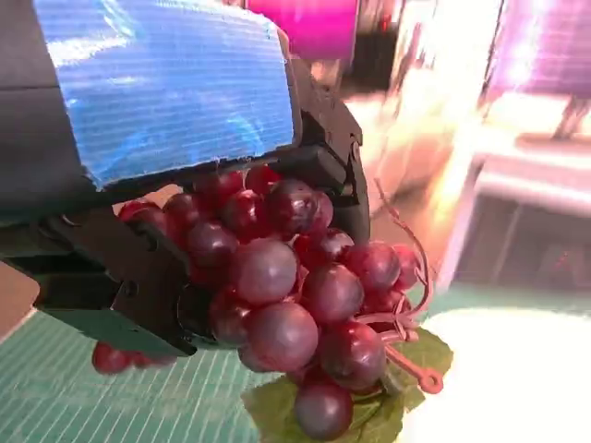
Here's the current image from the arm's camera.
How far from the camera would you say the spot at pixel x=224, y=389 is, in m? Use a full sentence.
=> The camera's distance to the spot at pixel x=224, y=389 comes out to 0.259 meters.
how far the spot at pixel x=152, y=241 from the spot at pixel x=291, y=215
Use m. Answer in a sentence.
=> A straight line from the spot at pixel x=152, y=241 to the spot at pixel x=291, y=215 would be 0.044 meters long.
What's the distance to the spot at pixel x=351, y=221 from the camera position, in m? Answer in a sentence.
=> The camera depth at the spot at pixel x=351, y=221 is 0.144 meters.
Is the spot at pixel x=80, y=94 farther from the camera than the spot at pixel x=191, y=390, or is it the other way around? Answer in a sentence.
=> Ranking the spot at pixel x=80, y=94 and the spot at pixel x=191, y=390 by depth, the farther comes out as the spot at pixel x=191, y=390.
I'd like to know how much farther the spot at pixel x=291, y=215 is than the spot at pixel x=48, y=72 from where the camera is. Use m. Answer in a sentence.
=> The front-to-back separation from the spot at pixel x=48, y=72 back to the spot at pixel x=291, y=215 is 0.069 meters.
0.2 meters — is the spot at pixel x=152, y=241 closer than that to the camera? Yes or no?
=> yes
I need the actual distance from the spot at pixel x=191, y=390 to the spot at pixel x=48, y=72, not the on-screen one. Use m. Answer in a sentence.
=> The distance of the spot at pixel x=191, y=390 from the spot at pixel x=48, y=72 is about 0.255 meters.
